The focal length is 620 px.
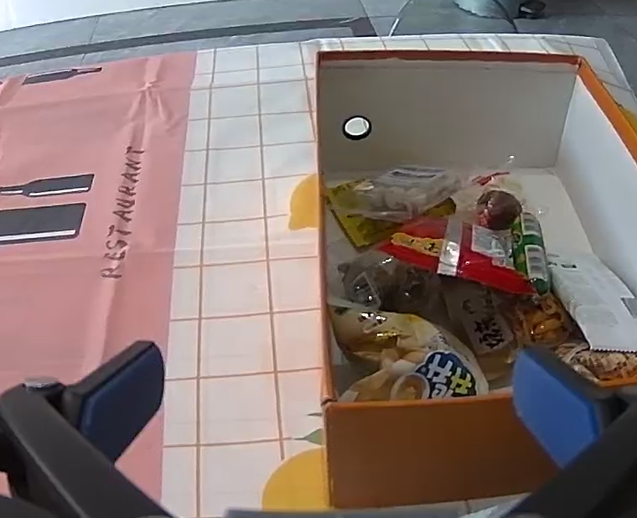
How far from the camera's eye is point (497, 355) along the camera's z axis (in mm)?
384

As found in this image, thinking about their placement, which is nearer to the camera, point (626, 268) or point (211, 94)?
point (626, 268)

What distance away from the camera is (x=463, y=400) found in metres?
0.254

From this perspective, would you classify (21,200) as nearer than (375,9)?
Yes

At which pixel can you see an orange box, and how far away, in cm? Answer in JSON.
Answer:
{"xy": [434, 444], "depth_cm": 27.6}

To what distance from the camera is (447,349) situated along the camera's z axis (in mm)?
323

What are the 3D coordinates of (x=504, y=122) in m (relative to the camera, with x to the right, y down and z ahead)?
(0.153, -0.111, 0.492)

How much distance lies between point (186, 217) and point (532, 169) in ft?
0.978

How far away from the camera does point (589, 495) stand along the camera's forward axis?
6.4cm

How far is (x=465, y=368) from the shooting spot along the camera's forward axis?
12.61 inches

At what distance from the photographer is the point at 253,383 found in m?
0.391

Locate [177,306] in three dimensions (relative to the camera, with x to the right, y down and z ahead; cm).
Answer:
(-9.9, 3.4, 43.5)

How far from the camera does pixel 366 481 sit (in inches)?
11.82

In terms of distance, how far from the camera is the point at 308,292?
442mm

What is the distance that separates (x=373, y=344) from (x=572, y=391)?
9.47 inches

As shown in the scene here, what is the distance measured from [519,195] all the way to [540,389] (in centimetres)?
41.4

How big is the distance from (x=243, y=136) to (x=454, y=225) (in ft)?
0.865
